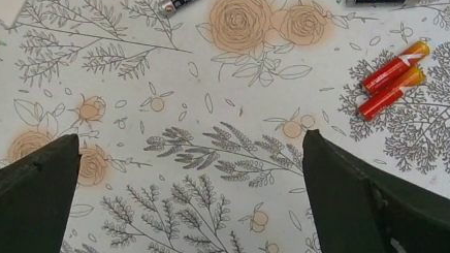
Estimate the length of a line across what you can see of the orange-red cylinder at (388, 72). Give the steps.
Real size ≈ 4.3 cm
Edge pixels: (366, 89), (427, 45)
Size in pixels = √((427 - 366)² + (89 - 45)²) = 75 px
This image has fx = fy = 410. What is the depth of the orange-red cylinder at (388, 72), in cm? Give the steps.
Distance = focal length × real size / size in pixels = 410 × 4.3 / 75 = 23.5 cm
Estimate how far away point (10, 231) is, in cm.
9.4
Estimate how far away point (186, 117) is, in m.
0.268
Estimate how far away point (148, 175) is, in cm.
27.0
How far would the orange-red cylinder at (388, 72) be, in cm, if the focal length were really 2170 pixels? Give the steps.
Distance = focal length × real size / size in pixels = 2170 × 4.3 / 75 = 124.4 cm
